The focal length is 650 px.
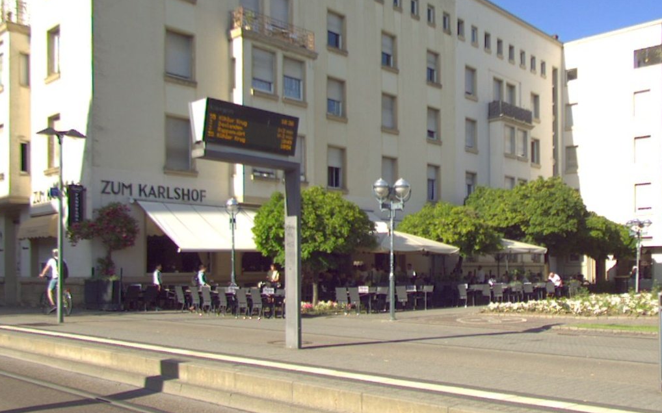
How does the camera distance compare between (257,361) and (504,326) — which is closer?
(257,361)

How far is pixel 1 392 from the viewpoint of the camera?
855 cm

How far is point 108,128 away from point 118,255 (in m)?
4.47

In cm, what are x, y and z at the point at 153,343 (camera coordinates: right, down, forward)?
(-295, 225, 1107)

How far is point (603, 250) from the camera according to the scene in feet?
126

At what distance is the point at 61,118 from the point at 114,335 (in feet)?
50.1

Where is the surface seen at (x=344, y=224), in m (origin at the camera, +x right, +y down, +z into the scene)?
(0.48, 0.58, 21.50)

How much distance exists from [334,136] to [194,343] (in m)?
22.0

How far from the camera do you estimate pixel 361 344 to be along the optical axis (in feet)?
36.0

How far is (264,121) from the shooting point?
968 cm

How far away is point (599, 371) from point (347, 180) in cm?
2558

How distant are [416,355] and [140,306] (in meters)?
17.5

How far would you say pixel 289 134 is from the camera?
1003 centimetres

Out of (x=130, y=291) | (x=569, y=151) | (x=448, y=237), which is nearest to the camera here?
(x=130, y=291)

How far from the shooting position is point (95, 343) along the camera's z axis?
35.6 ft

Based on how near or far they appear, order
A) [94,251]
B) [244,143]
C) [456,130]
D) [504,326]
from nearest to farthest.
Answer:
[244,143]
[504,326]
[94,251]
[456,130]

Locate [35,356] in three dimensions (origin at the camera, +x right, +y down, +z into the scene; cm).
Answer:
(-483, 242, 1102)

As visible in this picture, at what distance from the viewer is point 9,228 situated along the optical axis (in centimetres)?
2971

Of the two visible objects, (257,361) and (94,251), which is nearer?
(257,361)

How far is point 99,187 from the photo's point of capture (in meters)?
24.0

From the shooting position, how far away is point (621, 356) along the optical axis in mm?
9158

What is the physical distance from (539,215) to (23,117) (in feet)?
78.0
